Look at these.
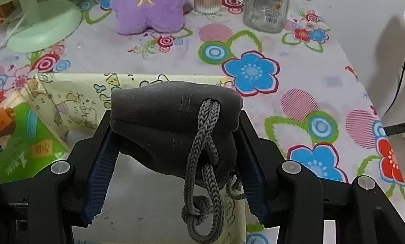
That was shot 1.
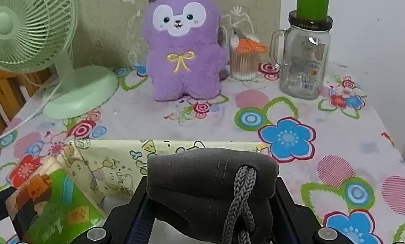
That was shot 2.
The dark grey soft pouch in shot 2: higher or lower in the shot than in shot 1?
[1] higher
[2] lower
[2]
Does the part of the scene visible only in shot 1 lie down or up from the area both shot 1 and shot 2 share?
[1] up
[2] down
[2]
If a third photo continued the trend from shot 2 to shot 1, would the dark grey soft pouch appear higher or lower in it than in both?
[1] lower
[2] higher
[2]
